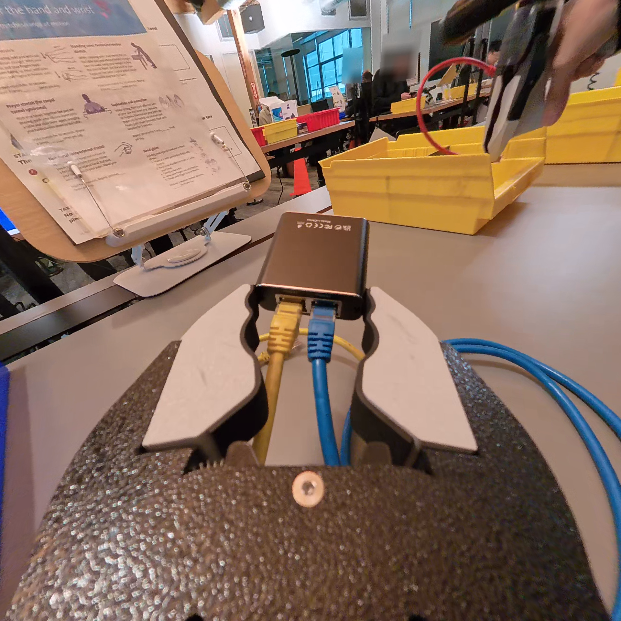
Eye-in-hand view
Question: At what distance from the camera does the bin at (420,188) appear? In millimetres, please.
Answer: 370 mm

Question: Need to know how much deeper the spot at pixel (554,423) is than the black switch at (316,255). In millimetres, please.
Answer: 28 mm

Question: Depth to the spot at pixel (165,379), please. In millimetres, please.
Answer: 75 mm

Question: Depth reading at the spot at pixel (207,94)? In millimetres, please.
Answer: 403 mm

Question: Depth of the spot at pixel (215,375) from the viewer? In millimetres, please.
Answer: 77 mm

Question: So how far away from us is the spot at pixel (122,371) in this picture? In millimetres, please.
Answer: 275 mm

